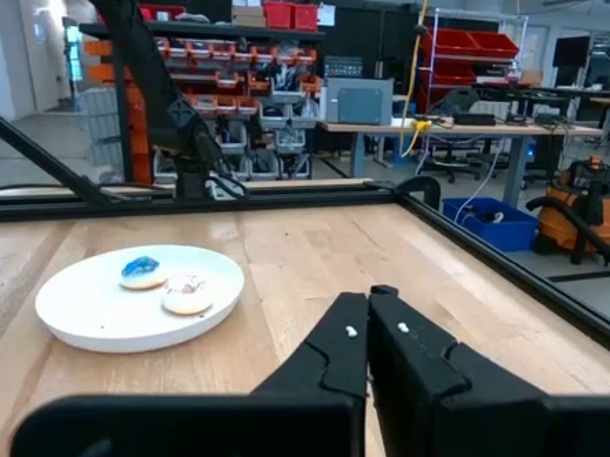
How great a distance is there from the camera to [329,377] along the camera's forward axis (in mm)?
63

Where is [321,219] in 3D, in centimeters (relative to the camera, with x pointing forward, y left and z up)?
(73.5, -2.8, 1.5)

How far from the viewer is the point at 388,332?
8.1 cm

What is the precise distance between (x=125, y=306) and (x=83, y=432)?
44.2cm

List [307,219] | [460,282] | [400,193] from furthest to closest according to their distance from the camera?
[400,193] → [307,219] → [460,282]

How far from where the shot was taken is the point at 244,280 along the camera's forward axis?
0.525 metres

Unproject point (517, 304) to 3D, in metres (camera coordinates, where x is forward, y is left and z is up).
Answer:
(0.483, -0.235, -0.085)

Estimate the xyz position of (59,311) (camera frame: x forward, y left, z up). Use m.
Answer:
(0.418, 0.225, -0.077)

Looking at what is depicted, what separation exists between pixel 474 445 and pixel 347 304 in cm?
4.8

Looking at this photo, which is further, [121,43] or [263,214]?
[263,214]

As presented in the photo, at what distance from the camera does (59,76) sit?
200.95 inches

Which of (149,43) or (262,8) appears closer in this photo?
(149,43)

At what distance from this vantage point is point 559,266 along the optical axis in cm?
255.2

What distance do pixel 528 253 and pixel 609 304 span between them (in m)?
0.649

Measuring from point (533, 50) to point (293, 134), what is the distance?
155.82 inches

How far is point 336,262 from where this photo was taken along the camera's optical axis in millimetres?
579

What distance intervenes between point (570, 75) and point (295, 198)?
13.995ft

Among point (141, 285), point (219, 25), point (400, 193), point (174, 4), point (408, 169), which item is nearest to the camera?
point (141, 285)

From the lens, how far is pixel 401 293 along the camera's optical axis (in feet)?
1.643

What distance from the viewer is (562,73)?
4.061m

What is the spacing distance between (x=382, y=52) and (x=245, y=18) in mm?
1821

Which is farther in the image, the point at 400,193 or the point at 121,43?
the point at 400,193

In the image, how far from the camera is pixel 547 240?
9.156 ft
